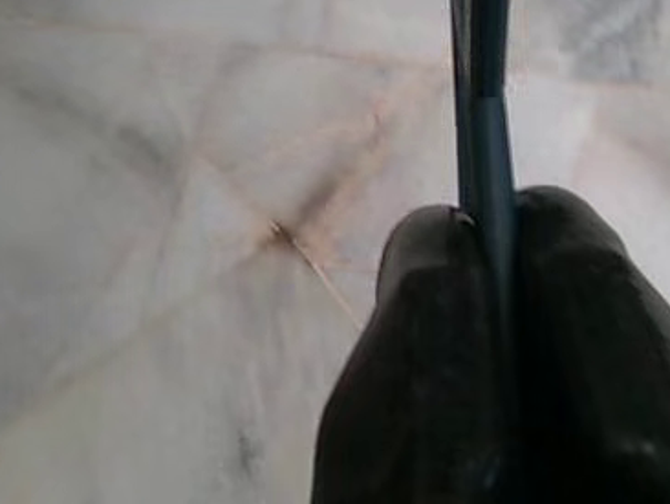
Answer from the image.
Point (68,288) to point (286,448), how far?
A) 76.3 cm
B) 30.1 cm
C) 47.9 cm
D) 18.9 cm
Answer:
B)
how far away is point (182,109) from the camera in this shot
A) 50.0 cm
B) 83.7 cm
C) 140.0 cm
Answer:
B)
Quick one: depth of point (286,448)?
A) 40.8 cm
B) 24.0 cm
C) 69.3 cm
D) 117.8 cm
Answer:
C)
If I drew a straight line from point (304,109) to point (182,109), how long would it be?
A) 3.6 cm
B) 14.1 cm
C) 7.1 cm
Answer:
B)
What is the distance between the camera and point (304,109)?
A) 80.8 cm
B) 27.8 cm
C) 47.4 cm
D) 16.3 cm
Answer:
A)
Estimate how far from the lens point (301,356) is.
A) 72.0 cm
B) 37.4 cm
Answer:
A)
